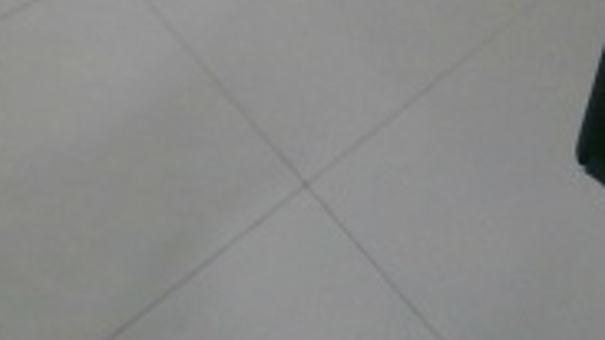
distance from camera to the spot at <593, 298>: 225mm
the spot at <371, 37> camera distance: 238mm
3D distance between the spot at <206, 335> and the spot at <292, 288>: 26mm
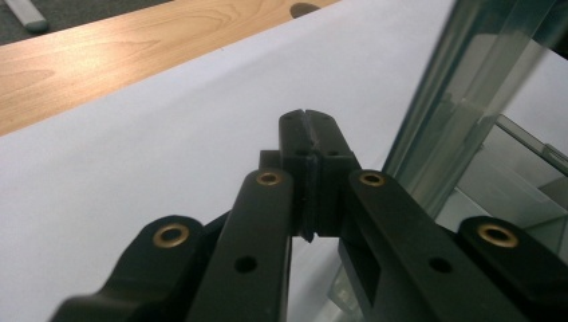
distance from camera to the spot at <48, 165>: 161mm
the spot at <81, 12> camera distance: 1206mm
3D distance between the spot at <374, 250> and the spot at <42, 39>: 293mm
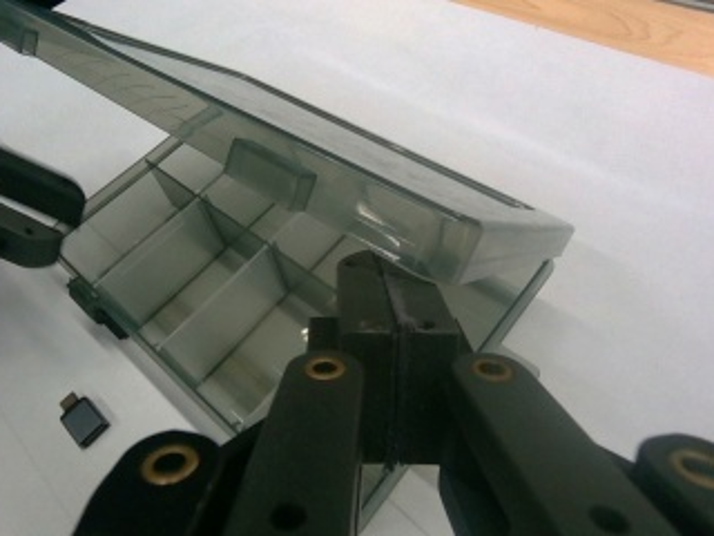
distance from camera to the adapter at <85, 423>: 209mm
the spot at <16, 168> camera distance: 186mm
3D distance between the adapter at <85, 423> and the spot at <362, 68>: 276mm
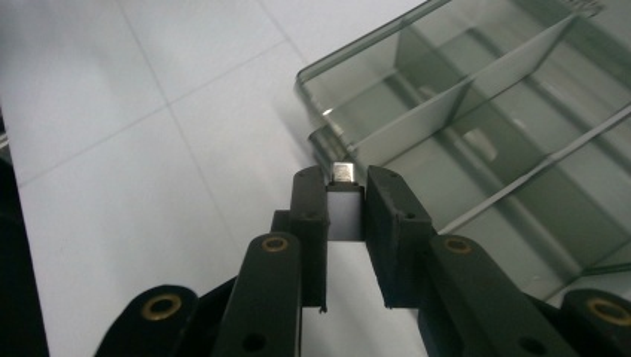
distance from camera to the small metal block at <343, 174>: 103mm
the spot at <48, 43> camera distance: 248mm
3D distance between the spot at <317, 198> and the small metal block at <343, 174>: 20mm
